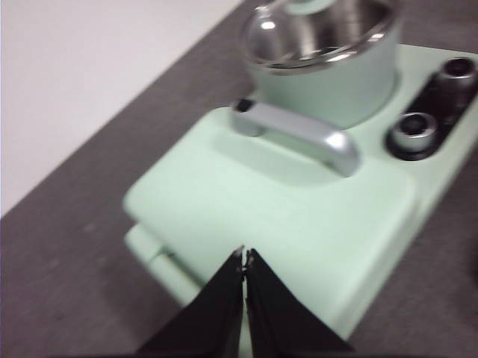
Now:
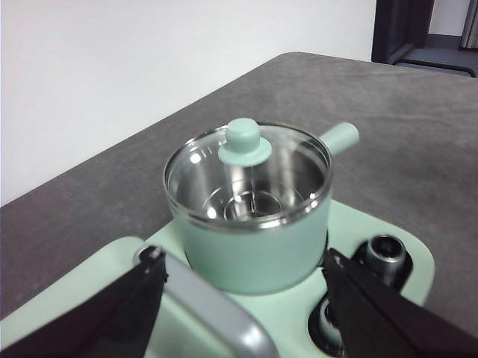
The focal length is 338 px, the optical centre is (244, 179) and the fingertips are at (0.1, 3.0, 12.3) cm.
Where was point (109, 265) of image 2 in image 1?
[211, 127]
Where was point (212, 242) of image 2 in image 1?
[293, 85]
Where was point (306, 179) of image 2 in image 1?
[370, 20]
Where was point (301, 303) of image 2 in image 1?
[377, 129]
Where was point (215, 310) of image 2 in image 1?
[303, 127]
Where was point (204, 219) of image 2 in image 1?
[284, 66]
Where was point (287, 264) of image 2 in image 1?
[360, 96]
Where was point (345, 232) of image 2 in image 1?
[417, 69]
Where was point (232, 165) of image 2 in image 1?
[299, 18]
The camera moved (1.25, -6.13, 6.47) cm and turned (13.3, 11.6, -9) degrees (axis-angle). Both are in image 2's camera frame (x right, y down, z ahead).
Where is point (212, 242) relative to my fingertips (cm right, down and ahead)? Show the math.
In image 1: (293, 85)
Lens distortion: small
Corrected for the turn = (293, 85) rotated by (-13.3, -11.6, 9) degrees = (231, 169)
Parallax in y = 169 − 242 = -73 px
Pixels from centre = 169 − 179 = -10 px
Depth = (focal length × move down − pixels from centre × move ahead) ÷ parallax = (338 × (-6.13) − (-10) × 6.47) ÷ (-73) = (-2071.94 − (-64.7)) ÷ (-73) = -2007.24 ÷ (-73) = 27.5 cm
Right of the camera = (x − centre x) × depth ÷ focal length = (212 − 244) × 27.5 ÷ 338 = -2.6 cm
Down from the camera = (y − centre y) × depth ÷ focal length = (242 − 179) × 27.5 ÷ 338 = 5.1 cm
Offset = (right, down, depth) − fingertips = (-2.6, 5.1, 27.5) − (0.1, 3.0, 12.3) = (-2.7, 2.1, 15.2) cm
Between the fingers? no
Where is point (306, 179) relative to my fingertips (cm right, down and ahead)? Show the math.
In image 1: (370, 20)
Lens distortion: small
Corrected for the turn = (370, 20) rotated by (-13.3, -11.6, 9) degrees = (305, 127)
Parallax in y = 127 − 179 = -52 px
Pixels from centre = 127 − 179 = -52 px
Depth = (focal length × move down − pixels from centre × move ahead) ÷ parallax = (338 × (-6.13) − (-52) × 6.47) ÷ (-52) = (-2071.94 − (-336.44)) ÷ (-52) = -1735.5 ÷ (-52) = 33.4 cm
Right of the camera = (x − centre x) × depth ÷ focal length = (306 − 244) × 33.4 ÷ 338 = 6.1 cm
Down from the camera = (y − centre y) × depth ÷ focal length = (179 − 179) × 33.4 ÷ 338 = 0.0 cm
Offset = (right, down, depth) − fingertips = (6.1, 0.0, 33.4) − (0.1, 3.0, 12.3) = (6.0, -3.0, 21.1) cm
Between the fingers? no
